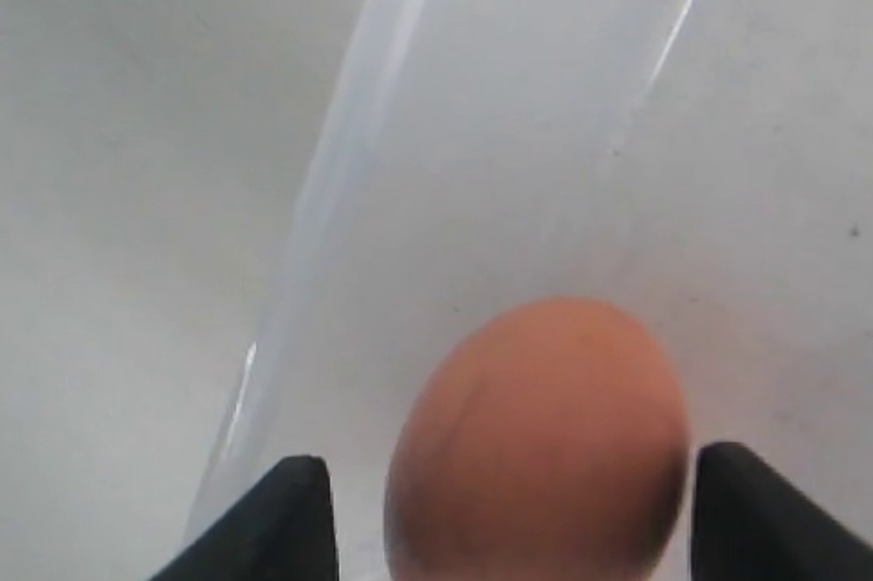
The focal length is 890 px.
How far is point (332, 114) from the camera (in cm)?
18.6
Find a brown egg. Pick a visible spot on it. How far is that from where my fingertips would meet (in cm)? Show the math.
Where the fingertips would meet: at (510, 518), depth ≈ 12.0 cm
Brown egg: at (534, 488), depth ≈ 11.3 cm
Forward = object depth - fingertip depth = 11.3 - 12.0 = -0.7 cm
Right of the fingertips ≈ 0.3 cm
Down from the fingertips ≈ -0.6 cm
Distance = √(forward² + right² + down²) = √((-0.7)² + 0.3² + (-0.6)²) = 1.0 cm
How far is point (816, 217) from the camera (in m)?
0.132
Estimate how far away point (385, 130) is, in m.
0.179
